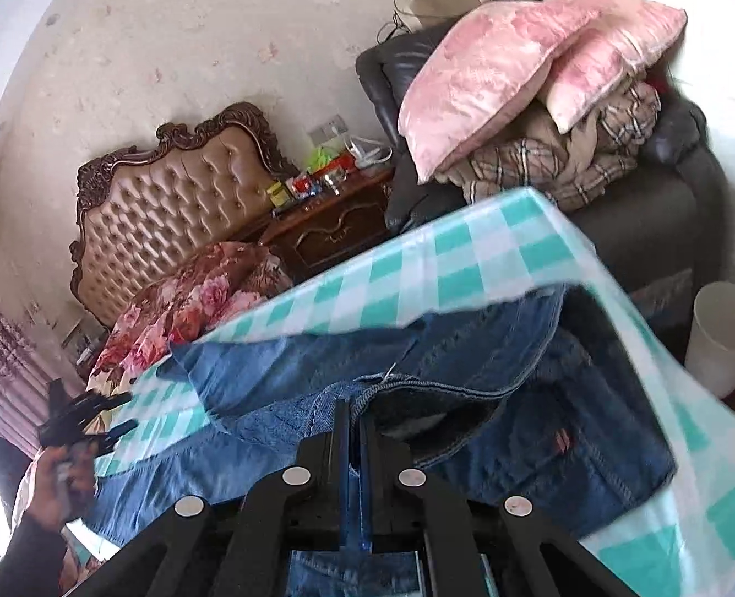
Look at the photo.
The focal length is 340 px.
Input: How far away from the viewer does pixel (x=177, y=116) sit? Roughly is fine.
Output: Roughly 53 inches
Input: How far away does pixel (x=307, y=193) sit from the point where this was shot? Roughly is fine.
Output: Roughly 53 inches
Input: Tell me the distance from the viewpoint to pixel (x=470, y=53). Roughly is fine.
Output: Roughly 22 inches
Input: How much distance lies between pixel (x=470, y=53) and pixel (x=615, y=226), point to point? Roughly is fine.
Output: Roughly 18 inches
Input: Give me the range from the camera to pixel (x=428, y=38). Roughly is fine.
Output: Roughly 34 inches
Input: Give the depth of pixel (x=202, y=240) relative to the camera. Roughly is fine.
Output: Roughly 67 inches
